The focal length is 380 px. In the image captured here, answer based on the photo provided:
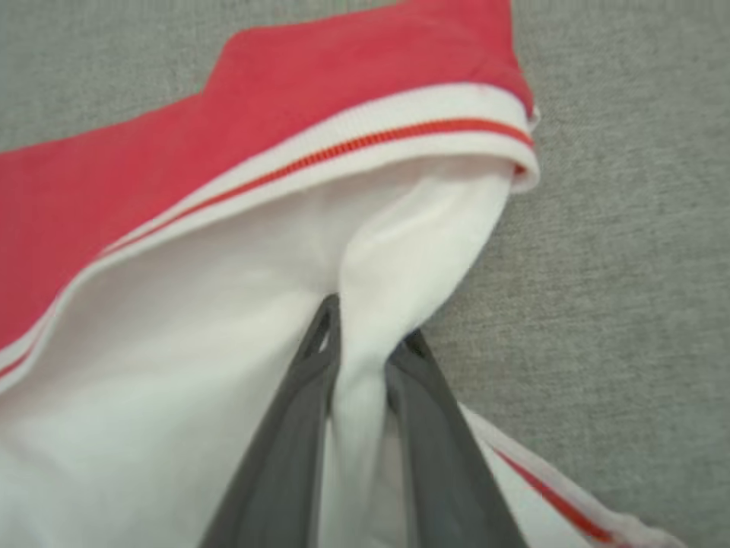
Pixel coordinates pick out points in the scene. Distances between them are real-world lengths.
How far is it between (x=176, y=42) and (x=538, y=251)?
133 mm

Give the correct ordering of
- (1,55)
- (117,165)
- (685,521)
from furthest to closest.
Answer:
(1,55), (117,165), (685,521)

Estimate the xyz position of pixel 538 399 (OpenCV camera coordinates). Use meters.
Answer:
(0.042, 0.030, 0.092)

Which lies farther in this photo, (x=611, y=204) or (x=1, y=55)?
(x=1, y=55)

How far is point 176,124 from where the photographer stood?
111 millimetres

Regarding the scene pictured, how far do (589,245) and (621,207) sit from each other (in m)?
0.013

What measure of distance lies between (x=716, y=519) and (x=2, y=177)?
22.4 cm

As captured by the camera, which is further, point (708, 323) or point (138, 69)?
point (138, 69)

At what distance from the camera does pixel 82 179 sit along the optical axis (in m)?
0.113

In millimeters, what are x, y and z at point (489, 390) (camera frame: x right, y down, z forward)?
(30, 29, 94)

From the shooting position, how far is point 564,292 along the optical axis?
0.312 ft

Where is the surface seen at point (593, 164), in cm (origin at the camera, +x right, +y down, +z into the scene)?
(6.0, -2.9, 10.0)

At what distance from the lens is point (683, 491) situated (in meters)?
0.086

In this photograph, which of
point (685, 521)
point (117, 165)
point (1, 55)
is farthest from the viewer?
point (1, 55)

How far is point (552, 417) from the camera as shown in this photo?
0.091 m

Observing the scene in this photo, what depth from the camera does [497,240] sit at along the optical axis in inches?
3.89

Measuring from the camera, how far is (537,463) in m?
0.089

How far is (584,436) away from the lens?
9.0 centimetres

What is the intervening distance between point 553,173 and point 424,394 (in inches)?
2.71

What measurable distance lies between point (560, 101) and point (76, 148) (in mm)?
149

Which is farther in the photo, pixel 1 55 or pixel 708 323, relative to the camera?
pixel 1 55

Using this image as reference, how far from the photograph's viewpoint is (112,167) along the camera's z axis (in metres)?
0.112
